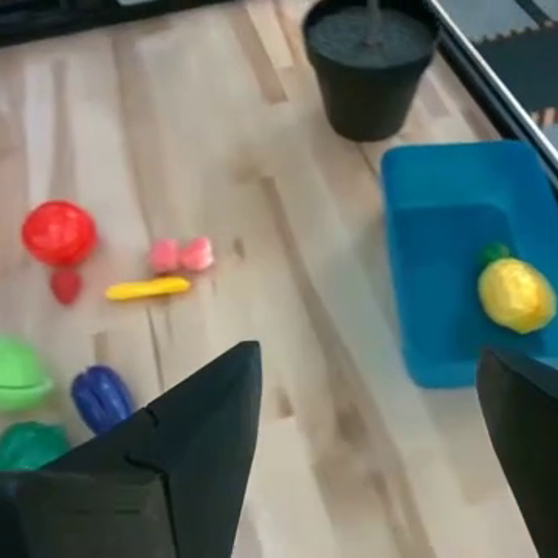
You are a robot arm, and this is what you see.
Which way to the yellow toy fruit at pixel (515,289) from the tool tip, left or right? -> right
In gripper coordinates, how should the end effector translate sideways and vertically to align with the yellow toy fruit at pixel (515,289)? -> right by 11.7 cm, down by 7.8 cm
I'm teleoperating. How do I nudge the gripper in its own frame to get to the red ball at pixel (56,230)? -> left by 23.0 cm, down by 4.9 cm, forward by 28.7 cm
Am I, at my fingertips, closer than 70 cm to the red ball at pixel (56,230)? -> yes
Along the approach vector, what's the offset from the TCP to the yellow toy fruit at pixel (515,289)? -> 23.6 cm
